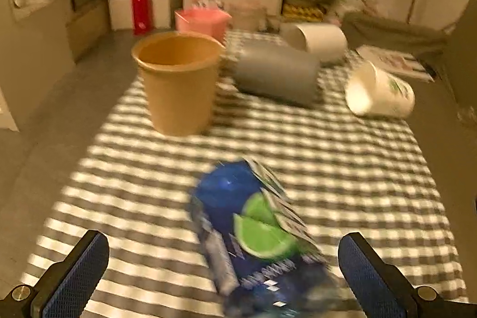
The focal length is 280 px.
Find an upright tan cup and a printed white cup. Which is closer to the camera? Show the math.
Upright tan cup: pixel (178, 84), depth ≈ 24.4 cm
Printed white cup: pixel (379, 91), depth ≈ 30.0 cm
Compare the depths: 24.4 < 30.0
Closer to the camera: upright tan cup
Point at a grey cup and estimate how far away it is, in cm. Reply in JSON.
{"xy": [276, 73], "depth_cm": 32.1}
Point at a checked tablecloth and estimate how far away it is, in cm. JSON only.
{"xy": [347, 171], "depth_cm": 27.2}
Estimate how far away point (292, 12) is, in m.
1.866
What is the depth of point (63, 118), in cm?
111.0
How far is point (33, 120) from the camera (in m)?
1.097
